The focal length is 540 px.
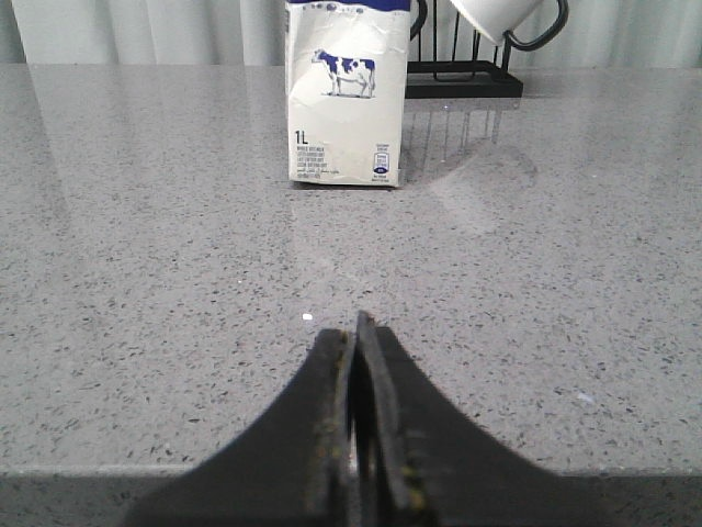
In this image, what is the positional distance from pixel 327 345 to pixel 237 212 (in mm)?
235

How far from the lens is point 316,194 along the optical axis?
1.165 ft

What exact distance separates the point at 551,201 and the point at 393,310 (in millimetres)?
162

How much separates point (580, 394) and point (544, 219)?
148 mm

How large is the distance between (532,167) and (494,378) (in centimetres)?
23.7

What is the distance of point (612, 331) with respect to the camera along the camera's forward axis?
23.0 cm

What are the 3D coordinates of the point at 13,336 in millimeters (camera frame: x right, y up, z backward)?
(-141, -41, -226)

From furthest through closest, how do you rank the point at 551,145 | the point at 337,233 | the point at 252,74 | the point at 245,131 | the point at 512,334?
the point at 252,74 → the point at 245,131 → the point at 551,145 → the point at 337,233 → the point at 512,334

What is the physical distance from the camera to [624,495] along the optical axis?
17.2 centimetres

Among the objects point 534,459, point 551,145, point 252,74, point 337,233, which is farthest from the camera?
point 252,74

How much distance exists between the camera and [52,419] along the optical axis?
18.7 centimetres

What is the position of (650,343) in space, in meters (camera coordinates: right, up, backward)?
(0.123, -0.043, -0.224)

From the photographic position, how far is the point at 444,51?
701mm

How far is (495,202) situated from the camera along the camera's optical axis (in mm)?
346

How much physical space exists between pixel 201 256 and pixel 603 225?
0.754ft

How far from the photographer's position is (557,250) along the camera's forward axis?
290 mm

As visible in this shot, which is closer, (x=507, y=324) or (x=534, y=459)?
(x=534, y=459)

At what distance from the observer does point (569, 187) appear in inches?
14.47

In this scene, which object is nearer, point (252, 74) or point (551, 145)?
point (551, 145)

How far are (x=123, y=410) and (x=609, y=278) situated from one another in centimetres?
22.4

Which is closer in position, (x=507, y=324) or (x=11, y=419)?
(x=11, y=419)

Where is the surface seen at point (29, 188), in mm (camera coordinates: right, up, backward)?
(-216, 34, -363)

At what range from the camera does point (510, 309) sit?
0.802ft
